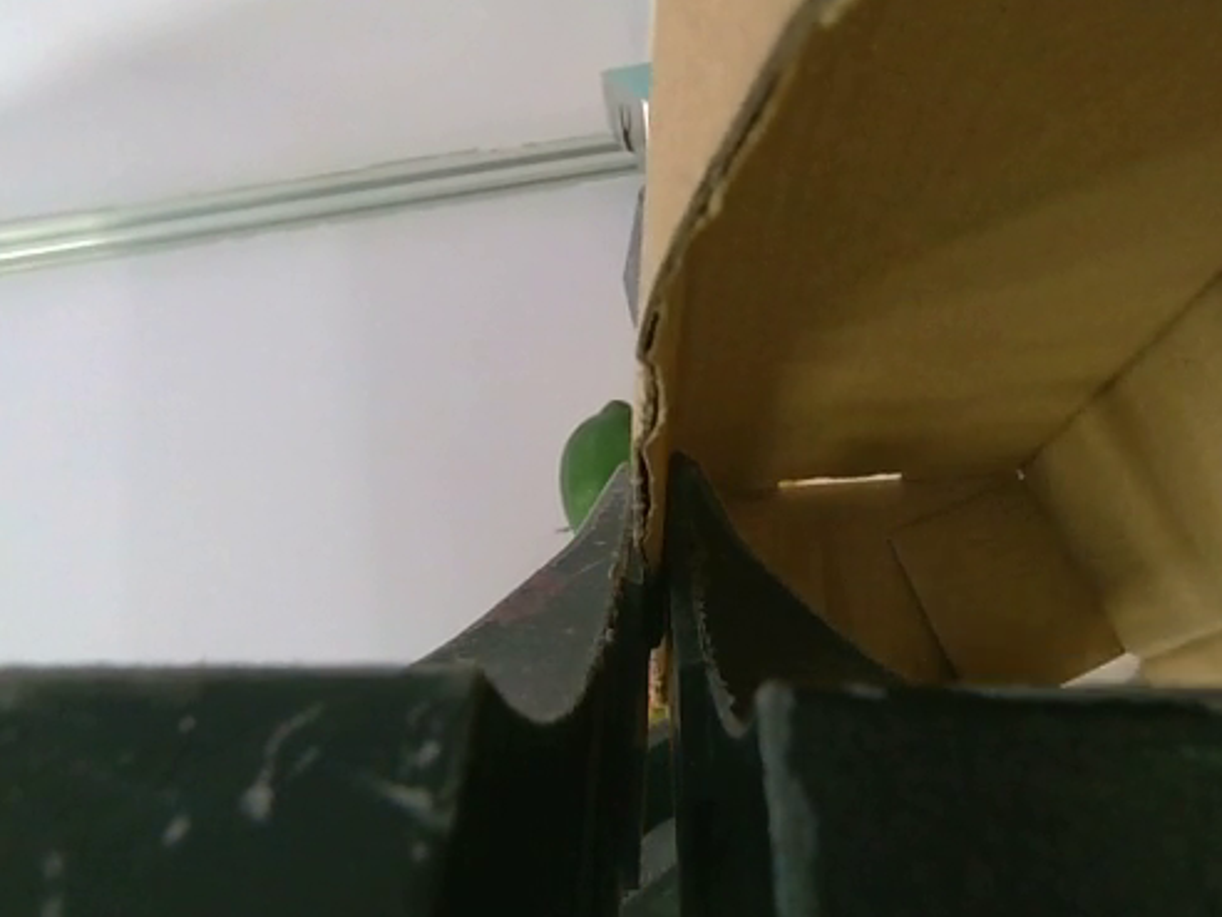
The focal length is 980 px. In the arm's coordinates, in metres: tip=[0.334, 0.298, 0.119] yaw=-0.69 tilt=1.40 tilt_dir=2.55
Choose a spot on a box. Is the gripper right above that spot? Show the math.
Box: at (1061, 339)
Where the gripper would land: (1220, 393)
Error right in the image: about -0.016 m
Error up in the image: about -0.001 m
Image right, in the arm's axes = (cos(yaw), sin(yaw)) = (cos(-0.69), sin(-0.69)) = (0.771, -0.637)
Image up, in the arm's axes = (-sin(yaw), cos(yaw)) = (0.637, 0.771)
Move = error right * image right + error up * image up = -0.016 * (0.771, -0.637) + (-0.001) * (0.637, 0.771) = (-0.013, 0.009) m
New position = tip + move = (0.334, 0.298) + (-0.013, 0.009) = (0.321, 0.307) m
Distance to move = sqrt((-0.013)^2 + 0.009^2) = 0.016 m
Lined up (within 0.02 m)? 0.016 < 0.02, so yes
